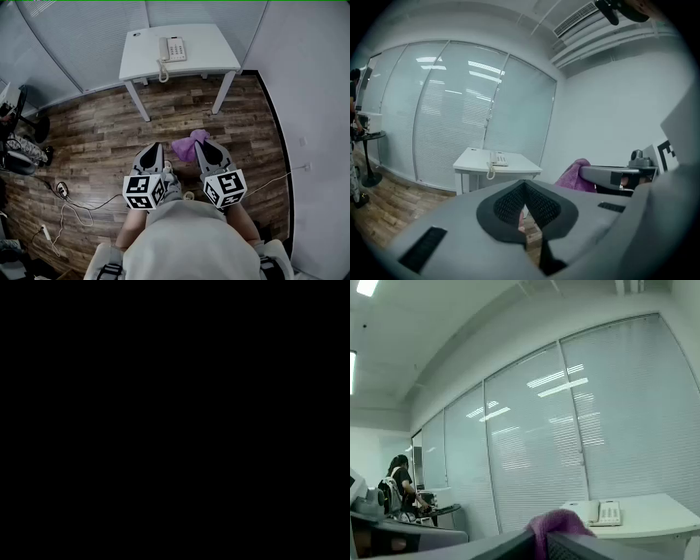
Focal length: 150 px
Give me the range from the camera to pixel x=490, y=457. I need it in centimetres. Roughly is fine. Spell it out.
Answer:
One hundred seventy-eight centimetres.
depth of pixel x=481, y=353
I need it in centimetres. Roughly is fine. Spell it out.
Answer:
Two hundred thirty-six centimetres.
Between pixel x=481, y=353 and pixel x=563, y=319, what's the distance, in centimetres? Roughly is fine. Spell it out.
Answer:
One hundred thirty-seven centimetres.
